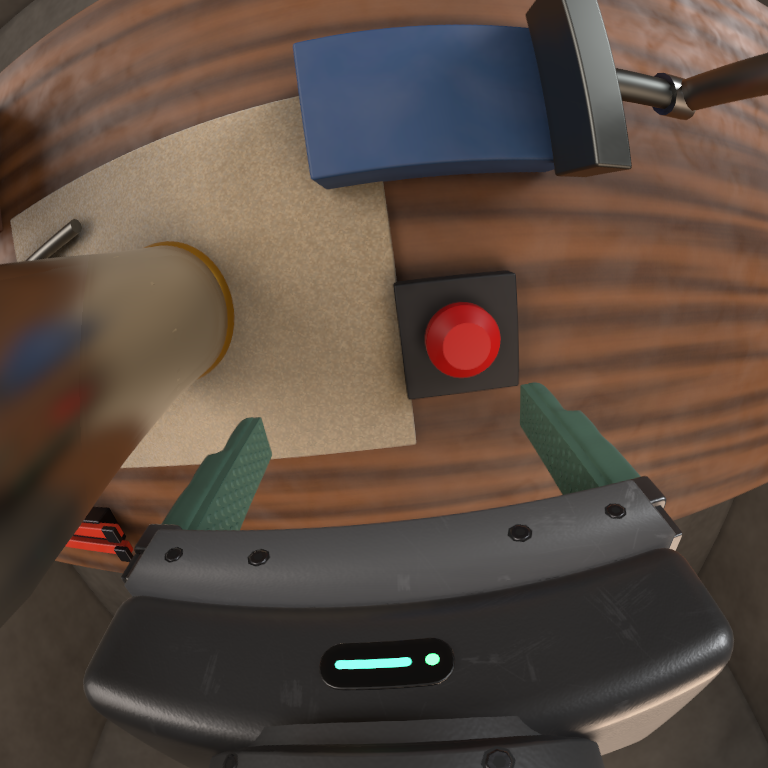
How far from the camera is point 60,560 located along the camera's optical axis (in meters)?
0.42

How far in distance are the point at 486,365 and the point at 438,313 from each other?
0.160ft

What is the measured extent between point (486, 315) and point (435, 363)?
0.156ft

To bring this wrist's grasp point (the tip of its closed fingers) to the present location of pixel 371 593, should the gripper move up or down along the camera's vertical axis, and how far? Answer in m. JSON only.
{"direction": "down", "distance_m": 0.019}

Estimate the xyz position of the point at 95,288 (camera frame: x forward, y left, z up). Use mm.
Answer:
(134, 126, 42)

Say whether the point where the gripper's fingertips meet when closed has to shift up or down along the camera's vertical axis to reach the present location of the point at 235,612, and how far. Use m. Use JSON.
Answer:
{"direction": "down", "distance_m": 0.023}

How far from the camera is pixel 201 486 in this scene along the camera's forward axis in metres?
0.12

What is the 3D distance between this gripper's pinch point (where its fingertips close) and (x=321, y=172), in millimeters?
139

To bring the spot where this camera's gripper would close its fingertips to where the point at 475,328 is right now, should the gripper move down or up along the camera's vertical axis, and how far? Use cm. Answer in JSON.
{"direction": "up", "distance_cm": 5.2}

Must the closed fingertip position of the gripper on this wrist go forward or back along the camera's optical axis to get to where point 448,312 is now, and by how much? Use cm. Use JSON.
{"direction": "forward", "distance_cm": 8.6}

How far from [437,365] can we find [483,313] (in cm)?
4.7

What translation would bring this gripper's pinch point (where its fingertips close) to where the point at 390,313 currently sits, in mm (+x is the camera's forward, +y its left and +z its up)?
(111, -1, 66)

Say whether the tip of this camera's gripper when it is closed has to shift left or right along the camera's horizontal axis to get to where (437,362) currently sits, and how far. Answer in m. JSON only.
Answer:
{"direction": "right", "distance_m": 0.033}

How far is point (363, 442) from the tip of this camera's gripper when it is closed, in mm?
157

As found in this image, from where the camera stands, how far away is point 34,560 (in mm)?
79

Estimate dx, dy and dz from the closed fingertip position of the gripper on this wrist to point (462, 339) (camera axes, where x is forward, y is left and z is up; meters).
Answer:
(0.085, -0.048, 0.045)

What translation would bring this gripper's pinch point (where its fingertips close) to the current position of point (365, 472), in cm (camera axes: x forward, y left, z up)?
(17.0, 2.0, -6.1)

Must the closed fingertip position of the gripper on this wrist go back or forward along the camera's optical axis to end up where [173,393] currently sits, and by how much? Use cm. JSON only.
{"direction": "forward", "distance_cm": 3.8}

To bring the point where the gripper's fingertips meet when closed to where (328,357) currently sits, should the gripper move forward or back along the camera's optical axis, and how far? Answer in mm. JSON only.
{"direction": "forward", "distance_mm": 124}

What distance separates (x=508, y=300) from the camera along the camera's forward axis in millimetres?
257
